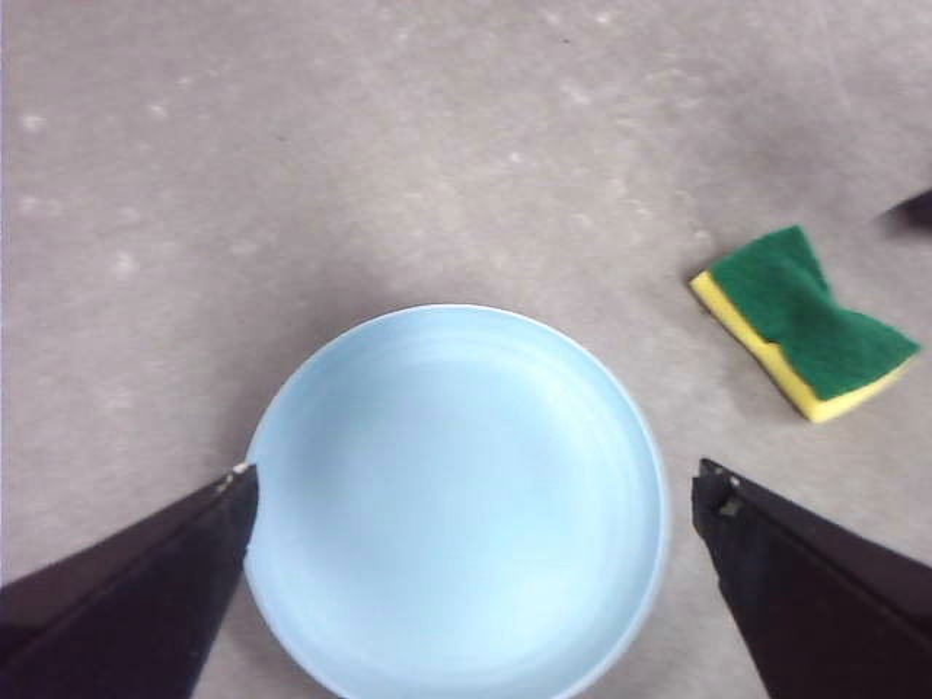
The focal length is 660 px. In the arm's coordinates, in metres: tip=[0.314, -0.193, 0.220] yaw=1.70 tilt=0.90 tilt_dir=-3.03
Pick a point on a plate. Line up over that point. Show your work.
Plate: at (460, 530)
Spot straight below the gripper: (468, 637)
Gap right in the picture ≈ -0.004 m
Gap up in the picture ≈ 0.049 m
Picture right, in the arm's axes = (cos(yaw), sin(yaw)) = (cos(1.70), sin(1.70)) = (-0.129, 0.992)
Picture up, in the arm's axes = (-sin(yaw), cos(yaw)) = (-0.992, -0.129)
Move = gap right × picture right + gap up × picture up = -0.004 × (-0.129, 0.992) + 0.049 × (-0.992, -0.129) = (-0.048, -0.010) m
New position = tip + move = (0.314, -0.193) + (-0.048, -0.010) = (0.266, -0.203) m
Length of the move = √((-0.048)² + (-0.010)²) = 0.049 m
Lined up before the move (within 0.02 m)? 0.049 ≥ 0.02, so no
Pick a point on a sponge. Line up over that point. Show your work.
Sponge: at (830, 356)
Spot straight below the gripper: (468, 637)
Gap right in the picture ≈ 0.190 m
Gap up in the picture ≈ 0.133 m
Picture right, in the arm's axes = (cos(yaw), sin(yaw)) = (cos(1.70), sin(1.70)) = (-0.129, 0.992)
Picture up, in the arm's axes = (-sin(yaw), cos(yaw)) = (-0.992, -0.129)
Move = gap right × picture right + gap up × picture up = 0.190 × (-0.129, 0.992) + 0.133 × (-0.992, -0.129) = (-0.156, 0.171) m
New position = tip + move = (0.314, -0.193) + (-0.156, 0.171) = (0.158, -0.022) m
Length of the move = √((-0.156)² + 0.171²) = 0.231 m
Lined up before the move (within 0.02 m)? 0.231 ≥ 0.02, so no
